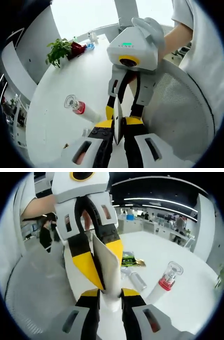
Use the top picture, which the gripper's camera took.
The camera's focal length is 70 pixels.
<question>Give the depth of pixel (103, 24) relative to the camera. [centimetres] Format: JSON</question>
<answer>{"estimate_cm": 161.2}</answer>
<question>camera to the tabletop at (69, 84) distance pls
[centimetres] Format: JSON</question>
<answer>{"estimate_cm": 47.4}</answer>
<question>From the camera, how far is pixel (159, 116), in centimetres? Format: JSON</question>
<answer>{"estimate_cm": 23.8}</answer>
<question>Determine whether pixel (92, 46) is positioned farther from the camera than pixel (94, 58). Format: JSON</question>
<answer>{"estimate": true}</answer>
